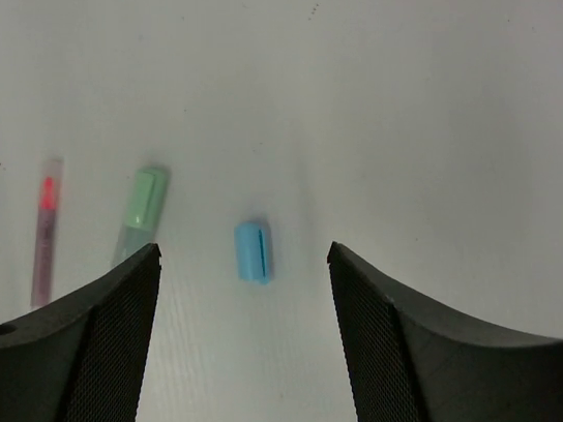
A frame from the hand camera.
Operator: Pushing the small pale green cap at pixel 150,185 away from the blue cap at pixel 252,235: left or right, camera view?
Robot: Left.
Operator: To stack the blue cap at pixel 252,235 on top of the small pale green cap at pixel 150,185, which way across the picture must the blue cap at pixel 252,235 be moved, left or right?
Robot: Left.
